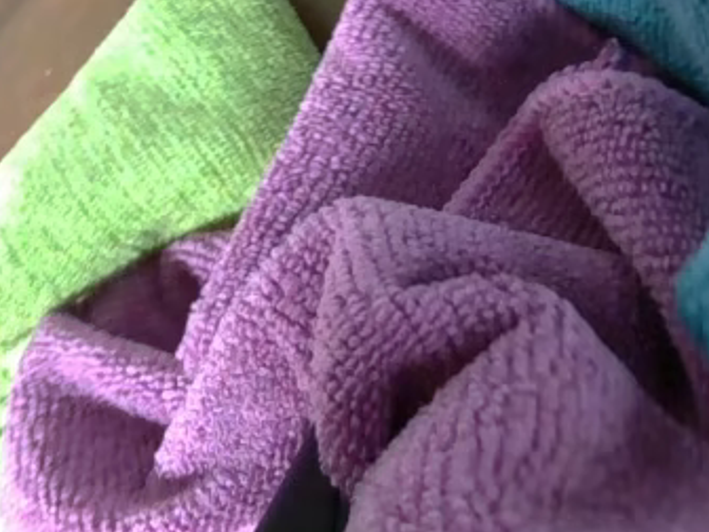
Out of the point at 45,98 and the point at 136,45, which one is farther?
the point at 45,98

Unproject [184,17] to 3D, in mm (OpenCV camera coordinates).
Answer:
(-36, -53, 144)

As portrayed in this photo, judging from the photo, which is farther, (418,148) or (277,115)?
(277,115)

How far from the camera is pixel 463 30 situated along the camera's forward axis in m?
0.12

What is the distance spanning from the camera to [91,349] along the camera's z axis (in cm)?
12.8

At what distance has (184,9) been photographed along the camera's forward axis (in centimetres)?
14.4

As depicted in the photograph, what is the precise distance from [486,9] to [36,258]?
103 mm

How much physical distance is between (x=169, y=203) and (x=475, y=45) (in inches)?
2.68

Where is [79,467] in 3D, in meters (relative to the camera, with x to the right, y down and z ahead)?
(-0.048, 0.035, 0.121)

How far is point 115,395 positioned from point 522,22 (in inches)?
3.94

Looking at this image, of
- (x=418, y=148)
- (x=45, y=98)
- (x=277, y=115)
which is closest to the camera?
(x=418, y=148)

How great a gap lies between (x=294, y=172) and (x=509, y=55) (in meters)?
0.04

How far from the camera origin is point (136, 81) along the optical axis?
0.471ft

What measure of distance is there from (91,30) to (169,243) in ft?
0.28

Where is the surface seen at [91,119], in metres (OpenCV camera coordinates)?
(-0.056, -0.031, 0.144)

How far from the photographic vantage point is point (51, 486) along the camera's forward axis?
0.12 meters

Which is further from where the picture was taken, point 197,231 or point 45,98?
point 45,98

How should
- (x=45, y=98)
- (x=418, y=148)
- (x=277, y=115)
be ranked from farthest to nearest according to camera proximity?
(x=45, y=98) → (x=277, y=115) → (x=418, y=148)

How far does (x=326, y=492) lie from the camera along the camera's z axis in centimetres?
7.4

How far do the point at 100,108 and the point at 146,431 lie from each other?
0.223ft

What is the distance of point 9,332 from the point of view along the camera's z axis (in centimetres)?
14.2

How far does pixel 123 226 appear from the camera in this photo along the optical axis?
0.14 m

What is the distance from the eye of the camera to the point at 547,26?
12.1 centimetres
